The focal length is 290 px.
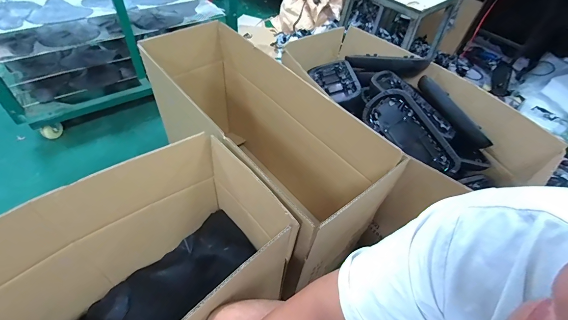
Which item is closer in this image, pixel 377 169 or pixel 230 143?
pixel 230 143

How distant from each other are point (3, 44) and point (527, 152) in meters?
1.834

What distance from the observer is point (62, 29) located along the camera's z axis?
1216 mm

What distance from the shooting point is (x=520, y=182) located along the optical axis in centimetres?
82.5

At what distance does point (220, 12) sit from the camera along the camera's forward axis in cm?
150.6

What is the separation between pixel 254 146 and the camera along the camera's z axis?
126.0cm

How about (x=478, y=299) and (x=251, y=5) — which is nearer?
(x=478, y=299)

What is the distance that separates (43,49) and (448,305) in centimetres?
157.1

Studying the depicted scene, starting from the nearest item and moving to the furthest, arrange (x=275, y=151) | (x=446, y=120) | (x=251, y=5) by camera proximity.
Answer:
(x=446, y=120) < (x=275, y=151) < (x=251, y=5)

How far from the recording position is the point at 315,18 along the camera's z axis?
1934 mm

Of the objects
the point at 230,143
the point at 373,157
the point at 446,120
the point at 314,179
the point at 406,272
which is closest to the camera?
the point at 406,272

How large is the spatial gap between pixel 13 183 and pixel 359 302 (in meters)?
1.354

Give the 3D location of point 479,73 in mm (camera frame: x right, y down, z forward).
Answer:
(1070, -473, 1587)

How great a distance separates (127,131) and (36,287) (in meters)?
0.848

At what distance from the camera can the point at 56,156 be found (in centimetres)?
123.7

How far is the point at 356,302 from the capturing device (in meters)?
0.321

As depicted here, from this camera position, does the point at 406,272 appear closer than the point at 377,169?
Yes

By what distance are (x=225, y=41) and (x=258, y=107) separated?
0.847 ft

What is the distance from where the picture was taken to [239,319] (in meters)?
0.422

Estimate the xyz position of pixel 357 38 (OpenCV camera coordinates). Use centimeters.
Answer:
(27.1, -45.1, 107.5)

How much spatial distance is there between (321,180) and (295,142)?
0.535 ft

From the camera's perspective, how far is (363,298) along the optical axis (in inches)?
12.45

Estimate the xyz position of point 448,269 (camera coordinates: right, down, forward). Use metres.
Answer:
(0.139, 0.093, 0.246)
